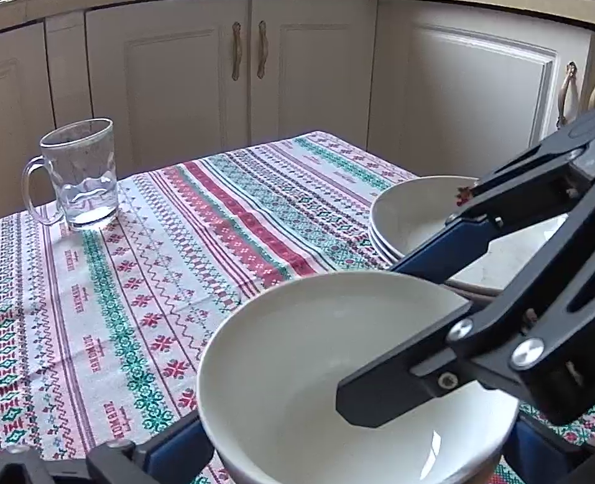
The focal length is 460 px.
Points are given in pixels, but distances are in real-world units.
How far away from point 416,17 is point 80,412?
44.27 inches

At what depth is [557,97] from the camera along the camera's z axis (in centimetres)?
77.8

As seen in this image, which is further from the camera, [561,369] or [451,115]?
[451,115]

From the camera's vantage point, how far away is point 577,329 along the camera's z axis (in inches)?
2.87

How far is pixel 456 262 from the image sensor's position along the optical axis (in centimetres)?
18.6

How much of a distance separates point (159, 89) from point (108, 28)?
196mm

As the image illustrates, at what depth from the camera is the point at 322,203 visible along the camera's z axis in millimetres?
486

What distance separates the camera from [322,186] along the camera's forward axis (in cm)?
52.2

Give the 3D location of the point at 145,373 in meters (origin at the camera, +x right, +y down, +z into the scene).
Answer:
(-0.100, 0.081, 0.279)

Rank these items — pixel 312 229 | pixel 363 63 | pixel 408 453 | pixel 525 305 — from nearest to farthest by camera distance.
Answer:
pixel 525 305 → pixel 408 453 → pixel 312 229 → pixel 363 63

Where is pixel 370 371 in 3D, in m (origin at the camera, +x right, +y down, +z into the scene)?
(0.020, 0.036, 0.124)

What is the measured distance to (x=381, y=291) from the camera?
7.49 inches

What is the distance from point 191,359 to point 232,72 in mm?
919

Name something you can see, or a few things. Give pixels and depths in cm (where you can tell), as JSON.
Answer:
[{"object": "white bowl", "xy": [290, 361], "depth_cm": 18.1}, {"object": "striped tablecloth", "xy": [54, 336], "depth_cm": 31.4}, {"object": "glass mug", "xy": [82, 177]}]

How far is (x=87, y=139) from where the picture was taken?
406mm

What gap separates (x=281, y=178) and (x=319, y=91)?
74.0 cm

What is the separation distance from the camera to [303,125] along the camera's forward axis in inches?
48.47

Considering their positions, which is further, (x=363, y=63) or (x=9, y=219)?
(x=363, y=63)
